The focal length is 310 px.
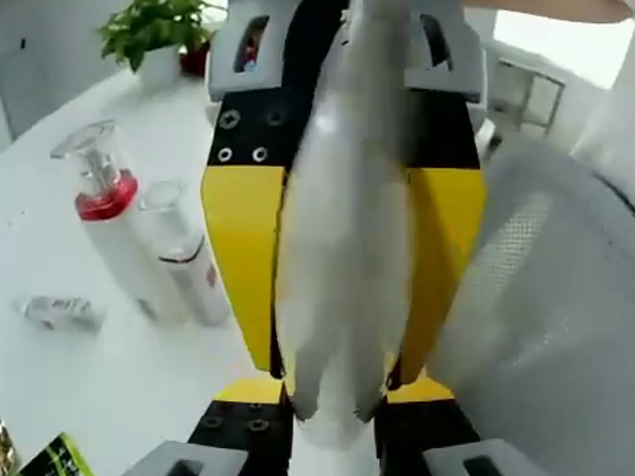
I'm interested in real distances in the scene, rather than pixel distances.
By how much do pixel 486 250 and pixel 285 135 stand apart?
211 millimetres

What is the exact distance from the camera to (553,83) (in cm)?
147.0

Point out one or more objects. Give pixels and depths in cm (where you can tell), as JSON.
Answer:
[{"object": "smaller white bottle", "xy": [184, 269], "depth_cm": 18.2}, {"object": "small clear bottle", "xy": [60, 313]}, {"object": "white tube", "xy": [345, 203]}, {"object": "potted plant", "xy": [159, 21], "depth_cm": 59.5}, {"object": "red collar", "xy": [108, 200], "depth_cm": 14.6}]

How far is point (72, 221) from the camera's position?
326 mm

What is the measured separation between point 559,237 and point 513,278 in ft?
0.161

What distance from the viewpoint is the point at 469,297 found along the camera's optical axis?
0.749 feet

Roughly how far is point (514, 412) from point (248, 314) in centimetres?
22.2

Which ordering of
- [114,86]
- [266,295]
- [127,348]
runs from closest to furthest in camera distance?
[266,295] < [127,348] < [114,86]

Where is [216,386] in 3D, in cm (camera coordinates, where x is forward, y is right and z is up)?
(19.8, -7.3, -10.7)

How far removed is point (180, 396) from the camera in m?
0.189

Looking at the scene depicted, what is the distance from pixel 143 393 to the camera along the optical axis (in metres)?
0.186

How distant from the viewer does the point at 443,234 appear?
2.45 inches

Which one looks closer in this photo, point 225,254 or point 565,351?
point 225,254

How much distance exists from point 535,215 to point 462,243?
17.8 centimetres

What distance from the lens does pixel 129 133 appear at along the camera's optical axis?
52.3 cm

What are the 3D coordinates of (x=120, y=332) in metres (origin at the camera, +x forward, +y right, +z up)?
(0.221, -0.172, -0.081)

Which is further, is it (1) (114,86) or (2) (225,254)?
(1) (114,86)

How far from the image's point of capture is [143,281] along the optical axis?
7.36 inches
